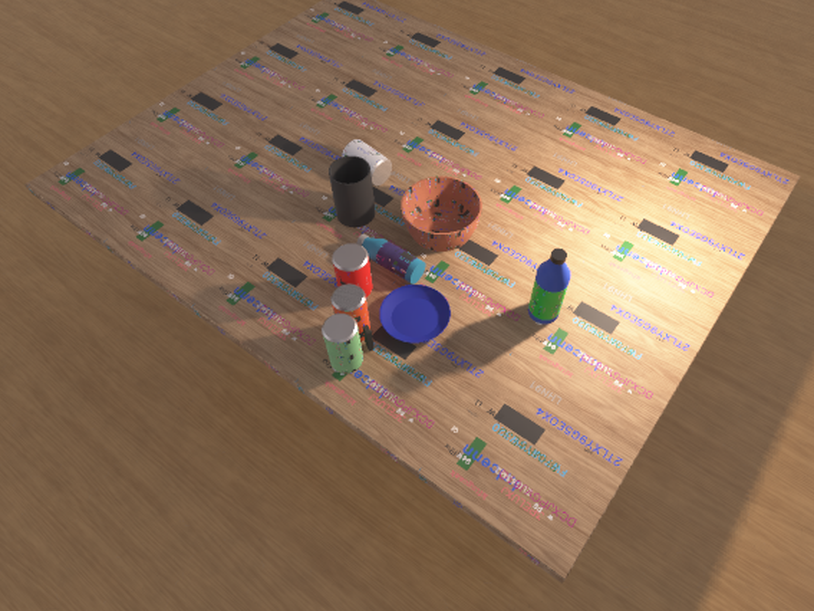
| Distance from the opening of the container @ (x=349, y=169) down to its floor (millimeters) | 129 mm |
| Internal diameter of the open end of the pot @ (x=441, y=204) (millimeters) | 174 mm |
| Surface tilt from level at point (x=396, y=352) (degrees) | 0 deg |
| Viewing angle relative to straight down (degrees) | 36 deg |
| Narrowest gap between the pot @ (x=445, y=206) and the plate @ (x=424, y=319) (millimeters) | 104 mm |
